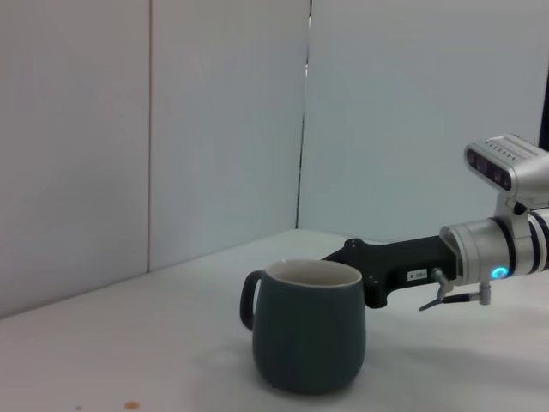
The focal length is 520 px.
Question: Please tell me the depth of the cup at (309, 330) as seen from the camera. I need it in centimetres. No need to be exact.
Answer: 39 centimetres

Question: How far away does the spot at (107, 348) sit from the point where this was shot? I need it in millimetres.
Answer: 463 millimetres

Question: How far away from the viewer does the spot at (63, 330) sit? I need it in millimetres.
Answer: 498 millimetres

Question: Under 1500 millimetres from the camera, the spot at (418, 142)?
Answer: Yes

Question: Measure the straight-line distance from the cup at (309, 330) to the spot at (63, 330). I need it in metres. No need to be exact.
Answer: 0.25 metres

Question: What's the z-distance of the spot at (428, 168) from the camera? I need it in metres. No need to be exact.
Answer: 0.85 metres

